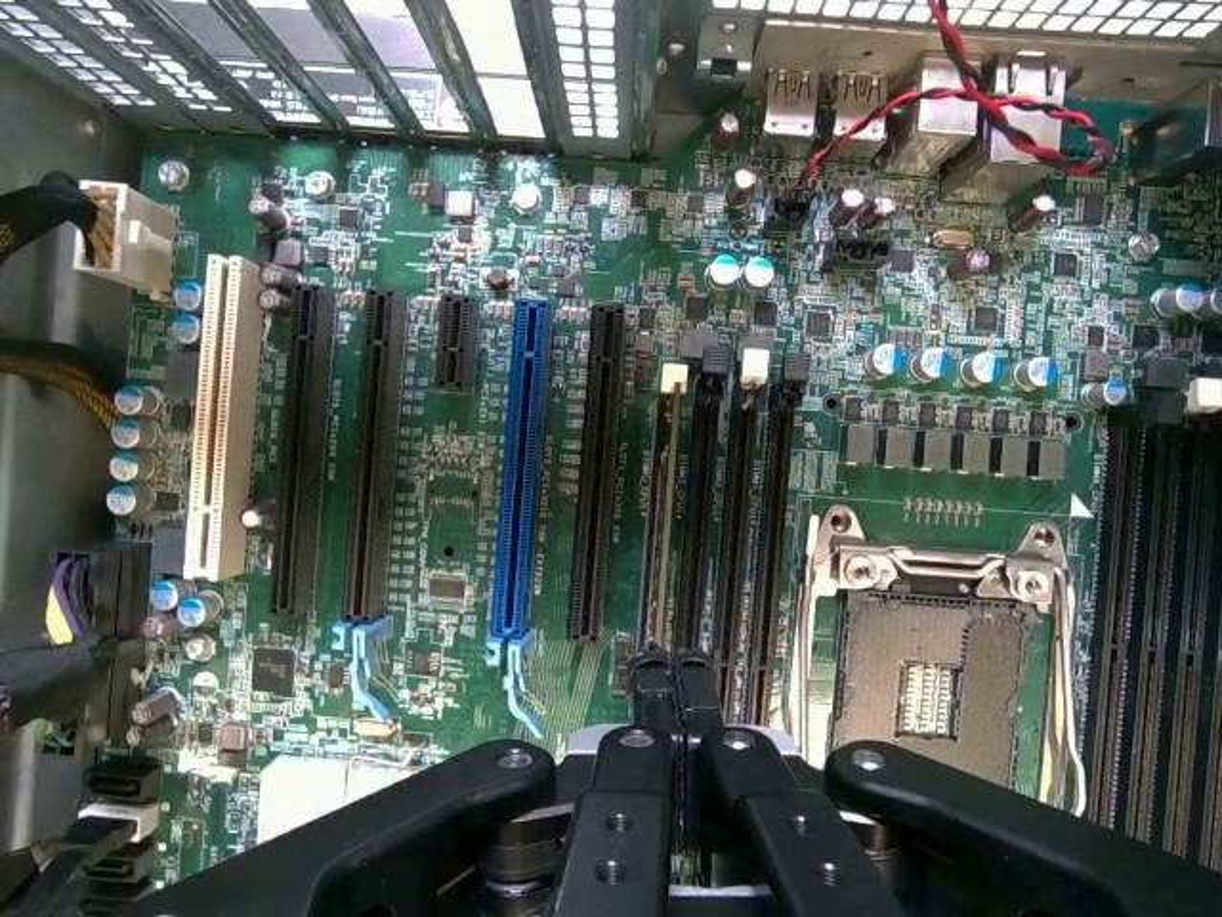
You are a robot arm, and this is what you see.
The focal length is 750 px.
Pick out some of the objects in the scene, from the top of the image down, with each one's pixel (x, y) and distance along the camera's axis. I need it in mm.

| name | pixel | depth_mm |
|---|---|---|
| silver cylindrical capacitor | [848, 201] | 194 |
| silver cylindrical capacitor | [275, 220] | 204 |
| white power connector | [142, 255] | 194 |
| silver cylindrical capacitor | [969, 264] | 195 |
| silver cylindrical capacitor | [1186, 298] | 197 |
| black expansion slot | [606, 346] | 200 |
| silver cylindrical capacitor | [884, 360] | 198 |
| black expansion slot | [716, 362] | 188 |
| silver cylindrical capacitor | [928, 365] | 198 |
| silver cylindrical capacitor | [982, 369] | 197 |
| silver cylindrical capacitor | [1033, 373] | 197 |
| silver cylindrical capacitor | [1106, 394] | 197 |
| black expansion slot | [787, 394] | 193 |
| black expansion slot | [302, 426] | 200 |
| silver cylindrical capacitor | [126, 432] | 201 |
| black expansion slot | [375, 463] | 199 |
| silver cylindrical capacitor | [126, 467] | 201 |
| white expansion slot | [220, 484] | 195 |
| silver cylindrical capacitor | [130, 499] | 201 |
| silver cylindrical capacitor | [157, 703] | 203 |

